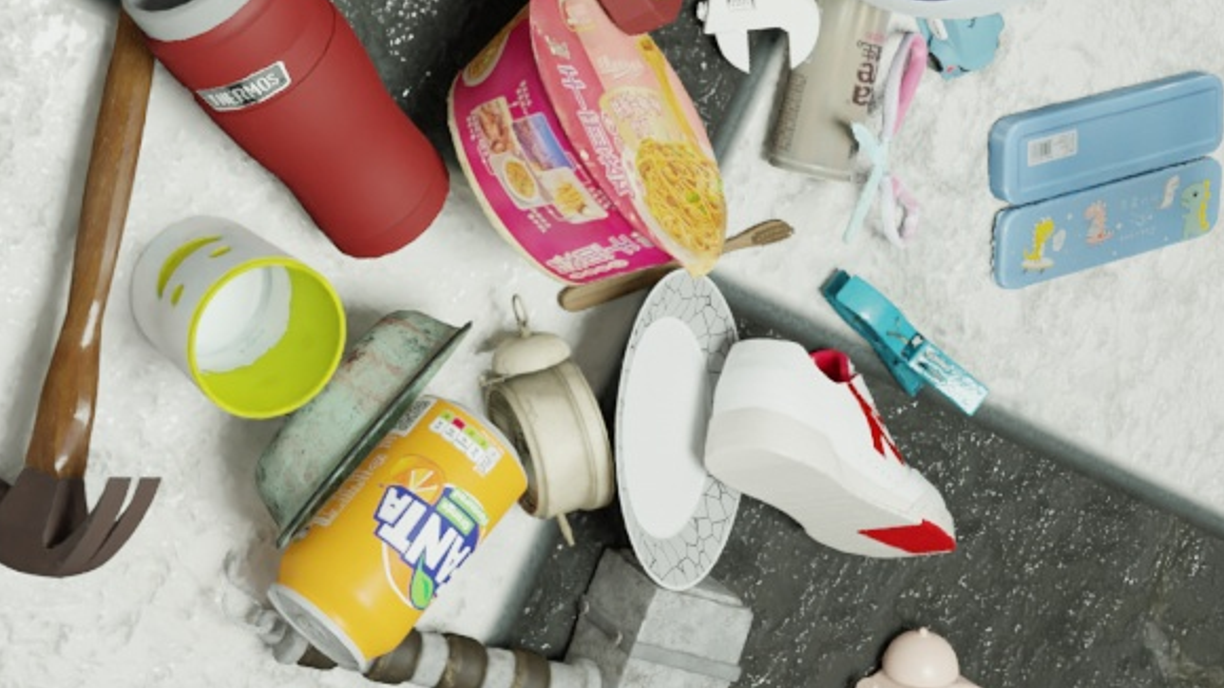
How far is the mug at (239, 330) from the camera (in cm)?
100.2
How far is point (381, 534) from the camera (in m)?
1.022
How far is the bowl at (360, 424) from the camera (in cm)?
103.9
